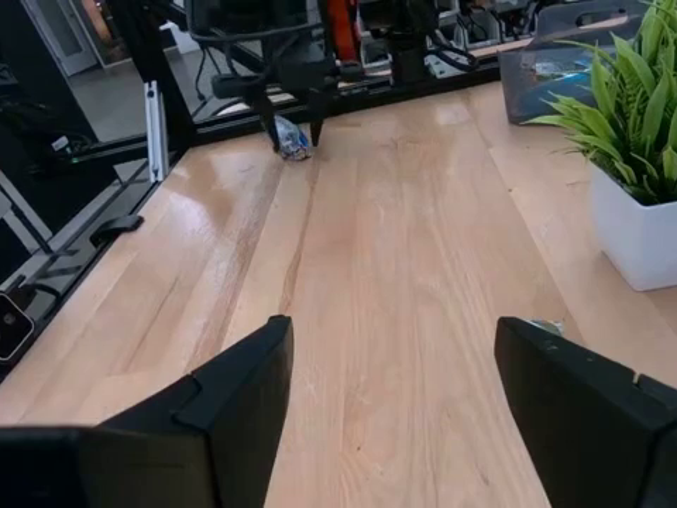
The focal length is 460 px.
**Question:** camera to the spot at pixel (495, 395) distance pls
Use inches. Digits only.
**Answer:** 9.6

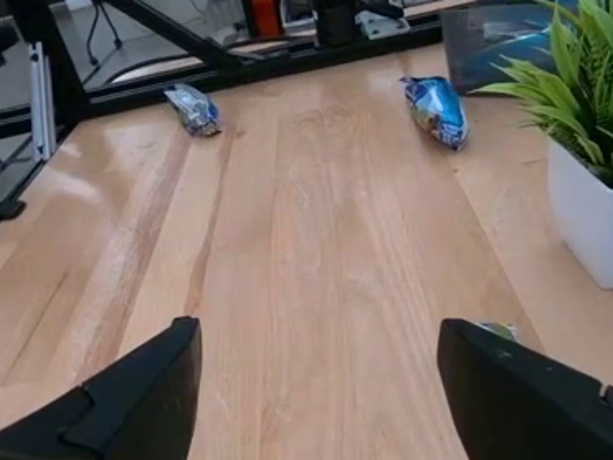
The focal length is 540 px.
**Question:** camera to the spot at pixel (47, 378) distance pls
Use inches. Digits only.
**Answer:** 12.3

